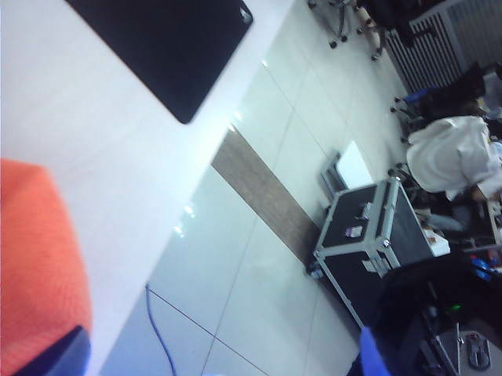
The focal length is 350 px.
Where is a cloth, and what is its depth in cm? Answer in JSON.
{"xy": [450, 156], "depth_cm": 345.8}
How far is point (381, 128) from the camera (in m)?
4.115
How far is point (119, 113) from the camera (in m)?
0.368
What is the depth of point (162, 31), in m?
0.444
